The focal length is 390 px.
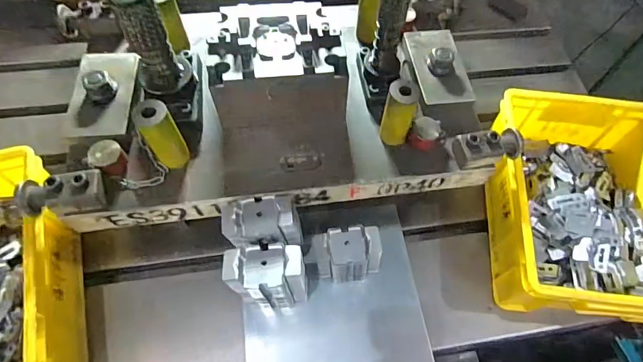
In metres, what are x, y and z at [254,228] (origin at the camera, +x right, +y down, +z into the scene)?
(-0.084, 0.062, 0.507)

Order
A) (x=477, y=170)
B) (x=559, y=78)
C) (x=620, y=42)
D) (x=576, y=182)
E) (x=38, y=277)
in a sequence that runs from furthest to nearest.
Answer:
(x=620, y=42) → (x=559, y=78) → (x=576, y=182) → (x=477, y=170) → (x=38, y=277)

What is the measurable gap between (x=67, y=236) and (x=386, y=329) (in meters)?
0.48

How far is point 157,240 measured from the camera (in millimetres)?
633

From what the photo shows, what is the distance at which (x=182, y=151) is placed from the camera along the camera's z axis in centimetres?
54.1

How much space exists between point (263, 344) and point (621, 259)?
20.37 inches

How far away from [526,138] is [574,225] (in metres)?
0.22

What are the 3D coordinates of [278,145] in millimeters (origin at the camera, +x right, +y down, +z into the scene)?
(-60, -49, 566)

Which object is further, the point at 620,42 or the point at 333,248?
the point at 620,42

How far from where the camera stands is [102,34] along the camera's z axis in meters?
0.66

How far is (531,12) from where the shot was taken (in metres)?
0.93

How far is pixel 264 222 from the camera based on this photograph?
0.51 meters

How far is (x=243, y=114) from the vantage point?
551 mm

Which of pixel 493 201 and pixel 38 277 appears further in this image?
pixel 493 201

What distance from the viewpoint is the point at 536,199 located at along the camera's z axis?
597 mm

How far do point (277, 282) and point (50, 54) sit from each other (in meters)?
0.77

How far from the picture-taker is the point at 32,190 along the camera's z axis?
1.663ft

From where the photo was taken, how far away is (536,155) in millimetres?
679

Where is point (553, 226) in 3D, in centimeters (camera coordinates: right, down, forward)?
(33.6, 6.6, 54.4)

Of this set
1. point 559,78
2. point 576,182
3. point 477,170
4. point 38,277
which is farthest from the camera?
point 559,78

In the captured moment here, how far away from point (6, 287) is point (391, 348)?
1.687 feet

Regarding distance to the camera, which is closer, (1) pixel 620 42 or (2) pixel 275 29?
(2) pixel 275 29

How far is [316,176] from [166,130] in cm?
19.8
